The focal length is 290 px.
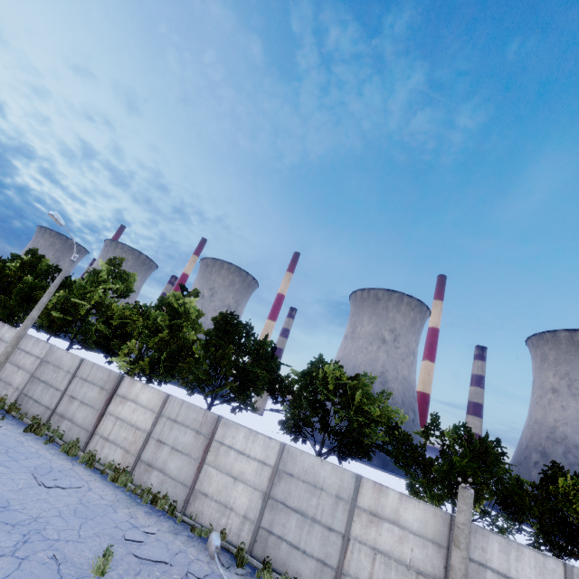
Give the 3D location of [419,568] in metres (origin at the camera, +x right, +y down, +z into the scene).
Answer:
(4.00, 8.60, 8.92)

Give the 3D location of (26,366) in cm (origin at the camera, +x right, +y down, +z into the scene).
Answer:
(-1535, 452, 1691)

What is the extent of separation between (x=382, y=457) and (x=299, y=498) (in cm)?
6073

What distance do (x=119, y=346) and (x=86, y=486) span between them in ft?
30.6

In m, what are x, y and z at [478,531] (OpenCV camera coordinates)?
(5.83, 7.48, 8.95)

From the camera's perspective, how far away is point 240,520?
35.1 ft

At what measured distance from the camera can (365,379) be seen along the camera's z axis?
1784 cm

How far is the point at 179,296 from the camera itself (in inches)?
793

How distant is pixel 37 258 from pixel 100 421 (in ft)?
60.6

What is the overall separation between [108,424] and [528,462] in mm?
86253

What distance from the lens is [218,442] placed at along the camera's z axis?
39.8 ft

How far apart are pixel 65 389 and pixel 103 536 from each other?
9771 millimetres

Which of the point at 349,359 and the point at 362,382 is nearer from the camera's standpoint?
the point at 362,382

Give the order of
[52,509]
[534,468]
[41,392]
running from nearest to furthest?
[52,509] → [41,392] → [534,468]

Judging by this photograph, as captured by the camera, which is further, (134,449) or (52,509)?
(134,449)

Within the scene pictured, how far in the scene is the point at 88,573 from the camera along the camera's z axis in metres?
6.91

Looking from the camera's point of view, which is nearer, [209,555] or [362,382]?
[209,555]

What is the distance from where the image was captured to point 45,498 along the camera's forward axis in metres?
9.12

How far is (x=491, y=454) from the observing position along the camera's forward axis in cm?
1423

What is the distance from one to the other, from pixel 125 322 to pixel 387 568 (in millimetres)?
19050

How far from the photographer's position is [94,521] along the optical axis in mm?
8914

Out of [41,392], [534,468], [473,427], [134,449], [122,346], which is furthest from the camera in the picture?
[473,427]

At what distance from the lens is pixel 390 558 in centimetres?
920
